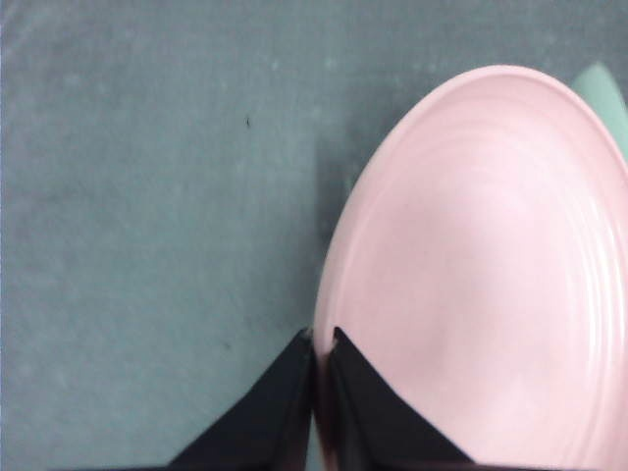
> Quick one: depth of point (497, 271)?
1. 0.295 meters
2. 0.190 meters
2
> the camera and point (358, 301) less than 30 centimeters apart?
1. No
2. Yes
2
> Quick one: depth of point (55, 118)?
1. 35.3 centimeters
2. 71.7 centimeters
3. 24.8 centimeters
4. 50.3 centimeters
4
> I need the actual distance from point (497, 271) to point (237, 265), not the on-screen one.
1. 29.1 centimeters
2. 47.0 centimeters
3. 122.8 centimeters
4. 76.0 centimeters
1
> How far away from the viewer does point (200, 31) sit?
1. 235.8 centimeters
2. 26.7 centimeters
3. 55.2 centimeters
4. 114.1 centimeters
3
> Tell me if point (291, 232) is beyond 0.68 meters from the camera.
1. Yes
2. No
2
